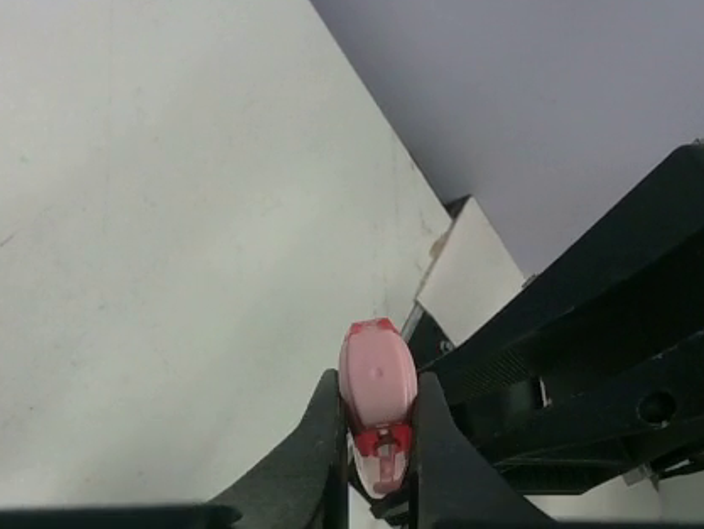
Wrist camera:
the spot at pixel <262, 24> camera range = 60 cm.
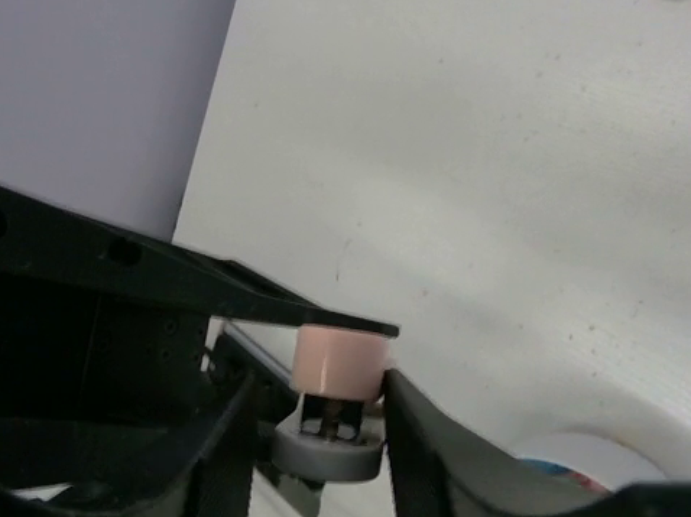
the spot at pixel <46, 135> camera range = 60 cm.
